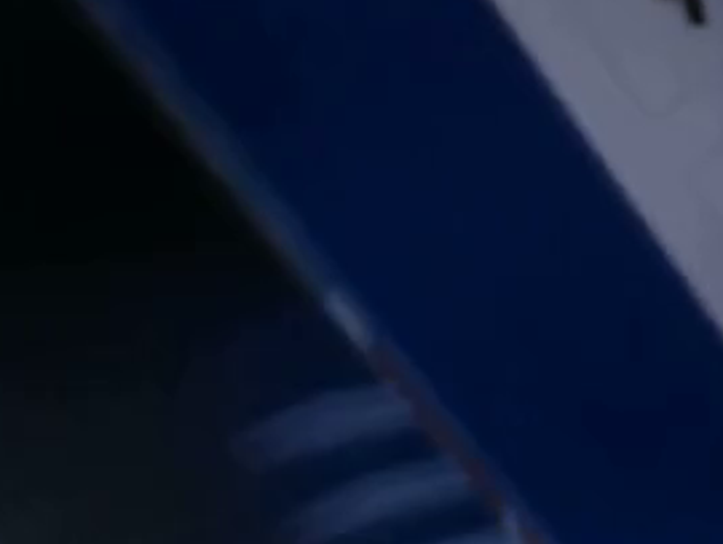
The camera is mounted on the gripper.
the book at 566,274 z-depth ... 10.4 cm
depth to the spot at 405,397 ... 10.7 cm
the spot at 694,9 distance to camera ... 9.9 cm
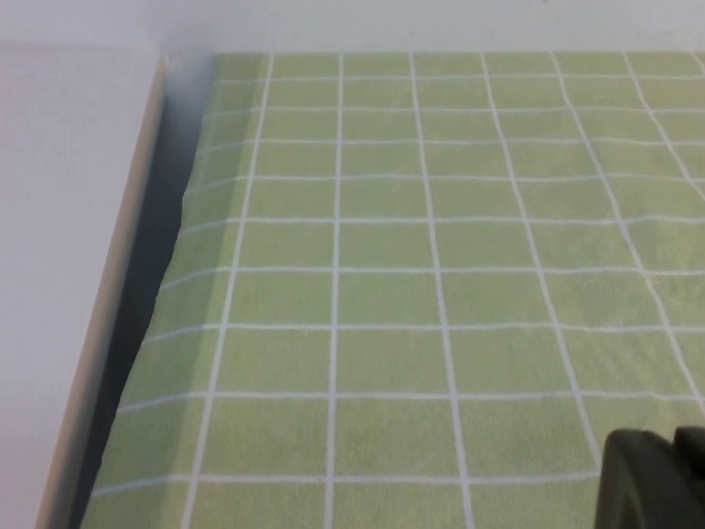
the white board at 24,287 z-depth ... 38.5 cm
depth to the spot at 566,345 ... 34.5 cm
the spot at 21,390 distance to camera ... 33.2 cm
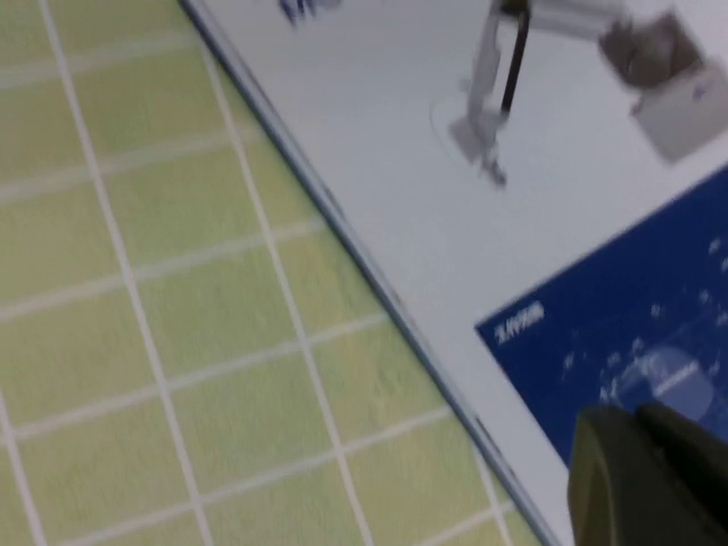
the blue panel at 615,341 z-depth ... 26.3 cm
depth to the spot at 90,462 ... 22.7 cm
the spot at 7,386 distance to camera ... 22.8 cm
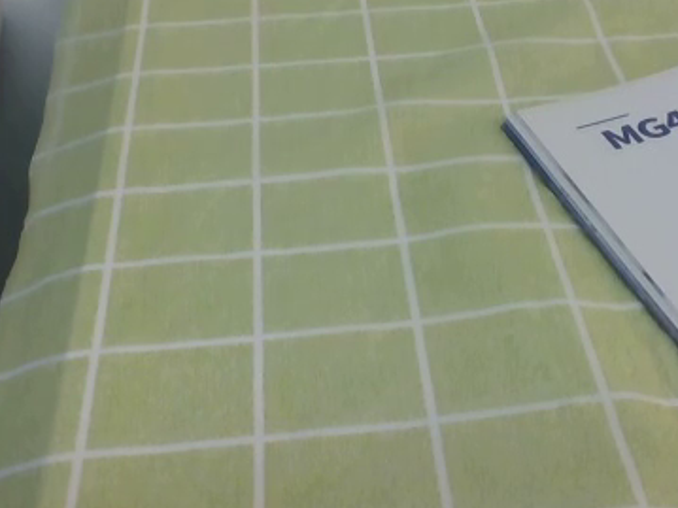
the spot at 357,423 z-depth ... 32.4 cm
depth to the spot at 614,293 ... 35.8 cm
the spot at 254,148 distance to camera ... 43.9 cm
